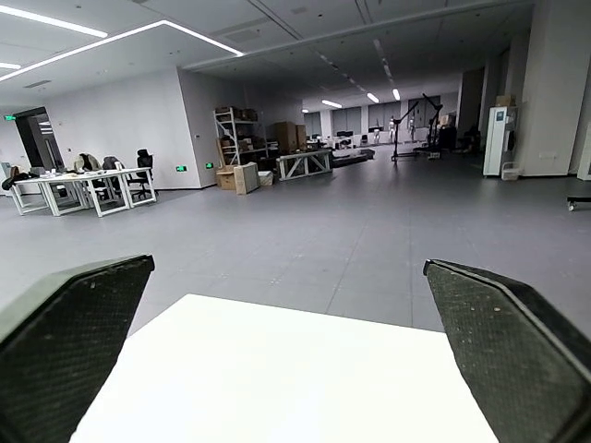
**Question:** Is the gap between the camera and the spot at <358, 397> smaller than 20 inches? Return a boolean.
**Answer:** True

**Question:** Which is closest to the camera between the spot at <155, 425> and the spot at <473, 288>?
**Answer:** spot at <473, 288>

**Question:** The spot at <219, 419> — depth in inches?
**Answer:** 13.2

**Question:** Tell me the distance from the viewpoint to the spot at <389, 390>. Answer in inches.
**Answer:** 13.8

